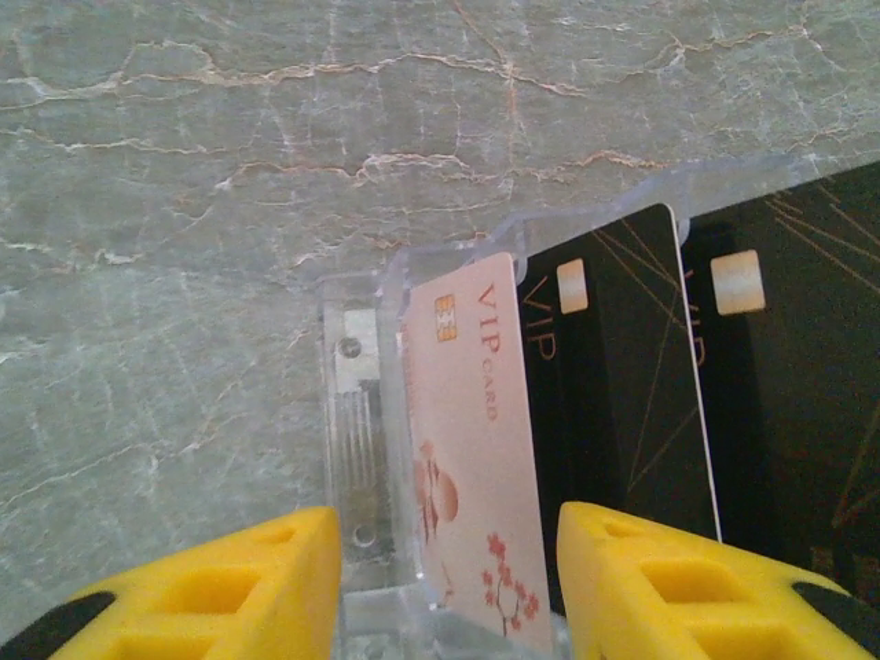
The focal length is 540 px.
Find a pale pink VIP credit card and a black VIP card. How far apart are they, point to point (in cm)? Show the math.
Pale pink VIP credit card: pixel (465, 374), depth ~ 12.7 cm
Black VIP card: pixel (602, 319), depth ~ 10.8 cm
Gap across the image ~ 3.0 cm
Depth gap = 12.7 - 10.8 = 1.9 cm
Total distance = sqrt(gap across the image**2 + depth gap**2) = sqrt(3.0**2 + 1.9**2) = 3.6 cm
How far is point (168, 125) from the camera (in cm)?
18.7
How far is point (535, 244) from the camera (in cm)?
19.2
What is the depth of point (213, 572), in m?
0.071
